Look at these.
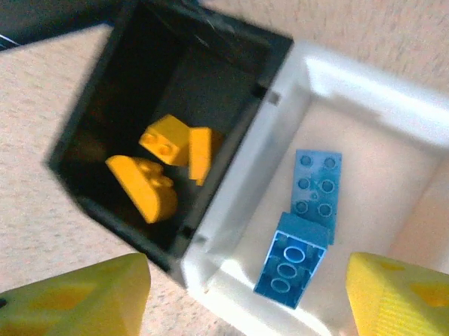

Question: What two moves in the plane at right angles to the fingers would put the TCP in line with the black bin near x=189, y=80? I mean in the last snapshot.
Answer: Translate 4.9cm left and 1.9cm up.

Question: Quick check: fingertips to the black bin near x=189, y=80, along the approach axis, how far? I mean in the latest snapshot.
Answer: Close to 19.4cm.

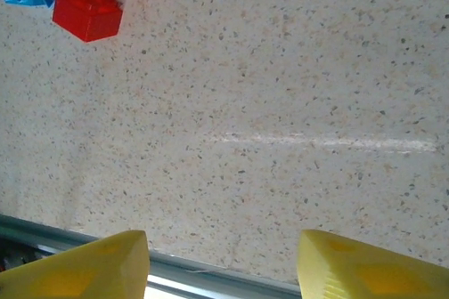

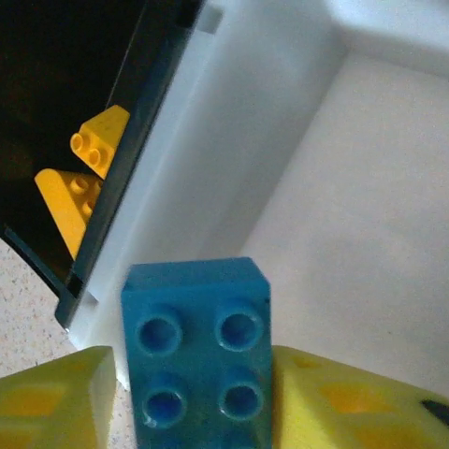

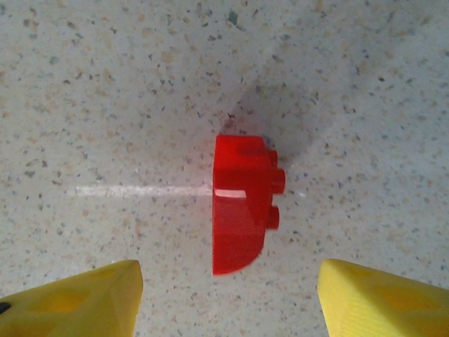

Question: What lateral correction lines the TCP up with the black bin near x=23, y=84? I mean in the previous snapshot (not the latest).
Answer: 8.4cm left, roughly.

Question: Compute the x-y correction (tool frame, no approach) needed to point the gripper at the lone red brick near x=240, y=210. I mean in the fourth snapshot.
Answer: Translate 0.4cm right and 1.8cm up.

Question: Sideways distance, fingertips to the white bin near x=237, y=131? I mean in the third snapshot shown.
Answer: About 1.7cm right, I think.

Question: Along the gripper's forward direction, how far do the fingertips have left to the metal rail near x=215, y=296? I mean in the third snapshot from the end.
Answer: That'd be 14.3cm.

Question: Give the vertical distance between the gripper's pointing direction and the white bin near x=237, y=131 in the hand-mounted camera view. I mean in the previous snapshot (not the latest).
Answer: Looks like 4.7cm up.

